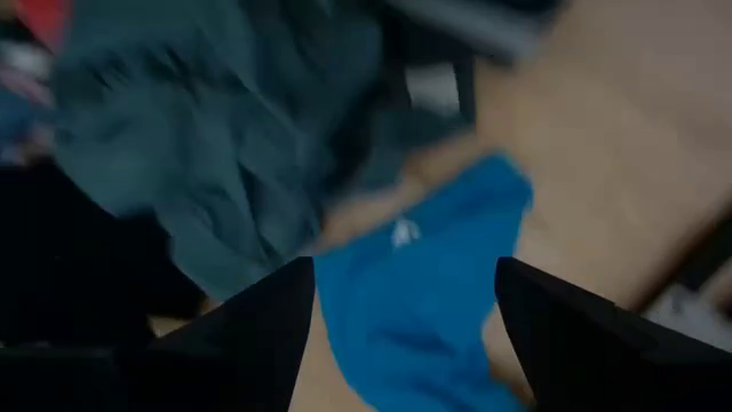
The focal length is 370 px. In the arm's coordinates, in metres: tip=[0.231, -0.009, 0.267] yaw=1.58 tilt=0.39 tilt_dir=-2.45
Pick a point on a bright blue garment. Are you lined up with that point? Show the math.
Bright blue garment: at (405, 282)
Spot straight below the gripper: (446, 211)
Error right in the picture ≈ -0.039 m
Error up in the picture ≈ -0.070 m
Picture right, in the arm's axes = (cos(yaw), sin(yaw)) = (cos(1.58), sin(1.58)) = (-0.009, 1.000)
Picture up, in the arm's axes = (-sin(yaw), cos(yaw)) = (-1.000, -0.009)
Move = error right × picture right + error up × picture up = -0.039 × (-0.009, 1.000) + (-0.070) × (-1.000, -0.009) = (0.070, -0.038) m
New position = tip + move = (0.231, -0.009) + (0.070, -0.038) = (0.301, -0.047) m
Distance to move = √(0.070² + (-0.038)²) = 0.080 m
Lined up (within 0.02 m)? 0.080 ≥ 0.02, so no
